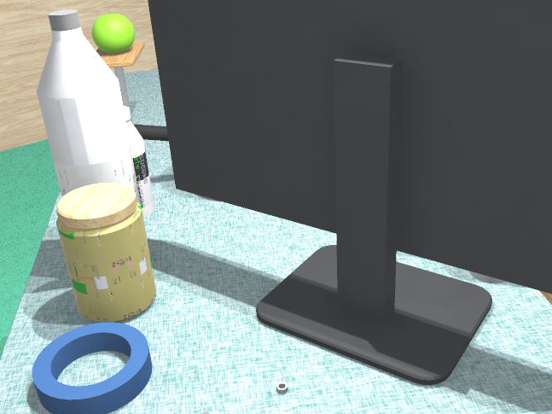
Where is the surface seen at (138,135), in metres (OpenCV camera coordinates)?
(-0.190, -0.099, 0.879)

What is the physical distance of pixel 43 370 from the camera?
0.605m

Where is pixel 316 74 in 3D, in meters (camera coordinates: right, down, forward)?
(0.038, -0.127, 0.606)

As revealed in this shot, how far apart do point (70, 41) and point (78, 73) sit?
35 mm

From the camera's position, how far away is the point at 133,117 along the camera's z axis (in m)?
1.303

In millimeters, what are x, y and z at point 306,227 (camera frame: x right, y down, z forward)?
(42, 28, 861)

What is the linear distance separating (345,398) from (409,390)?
60mm

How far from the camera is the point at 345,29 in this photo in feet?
1.862

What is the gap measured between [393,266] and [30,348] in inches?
15.33

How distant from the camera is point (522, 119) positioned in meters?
0.510

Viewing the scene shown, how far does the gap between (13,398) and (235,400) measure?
0.701ft

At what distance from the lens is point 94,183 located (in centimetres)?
71.2

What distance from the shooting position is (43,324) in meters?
0.706

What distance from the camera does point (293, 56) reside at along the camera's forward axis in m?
0.612

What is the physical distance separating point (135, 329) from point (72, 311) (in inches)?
4.54

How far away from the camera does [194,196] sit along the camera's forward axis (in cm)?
96.4

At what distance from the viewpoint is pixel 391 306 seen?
2.169 ft

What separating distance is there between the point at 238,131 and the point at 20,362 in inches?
12.99
